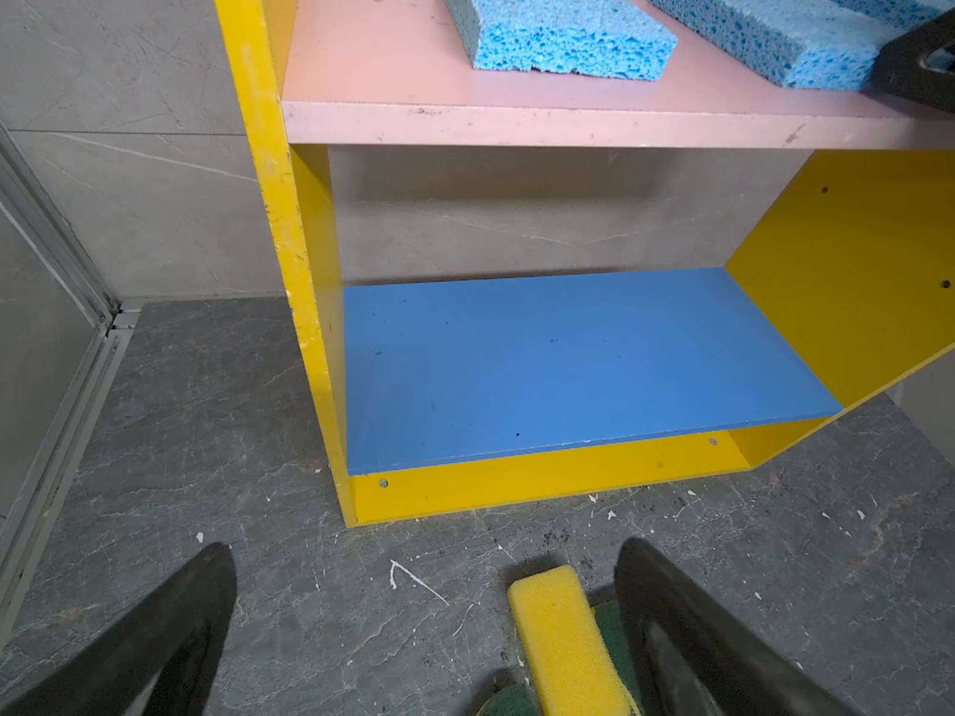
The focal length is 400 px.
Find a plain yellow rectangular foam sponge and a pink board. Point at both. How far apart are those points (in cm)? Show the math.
Plain yellow rectangular foam sponge: at (573, 672), depth ≈ 35.3 cm
Pink board: at (382, 80), depth ≈ 13.4 cm
Difference in the image plane ≈ 38.3 cm
Depth difference = 35.3 - 13.4 = 21.9 cm
Total distance = sqrt(difference in the image plane^2 + depth difference^2) = sqrt(38.3^2 + 21.9^2) = 44.1 cm
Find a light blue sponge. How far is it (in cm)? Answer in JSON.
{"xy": [597, 38], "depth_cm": 14.4}
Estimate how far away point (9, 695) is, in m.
0.339
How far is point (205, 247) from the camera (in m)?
0.584
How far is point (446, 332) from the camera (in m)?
0.422
